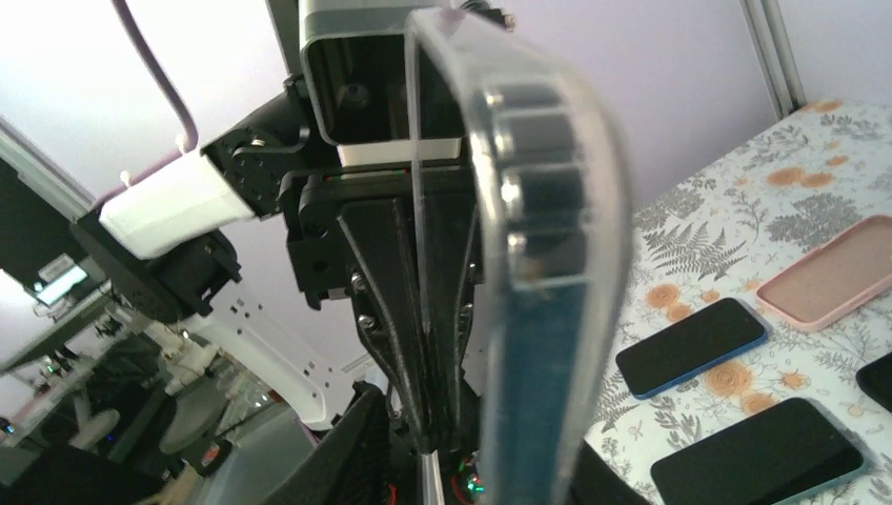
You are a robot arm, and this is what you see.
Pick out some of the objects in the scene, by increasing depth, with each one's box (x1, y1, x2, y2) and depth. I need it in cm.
black smartphone: [651, 399, 866, 505]; 35.8 cm
pink phone case: [756, 216, 892, 331]; 44.6 cm
black smartphone: [615, 298, 767, 399]; 47.4 cm
gray stool: [159, 378, 228, 456]; 146.6 cm
gray stool: [69, 409, 120, 451]; 177.0 cm

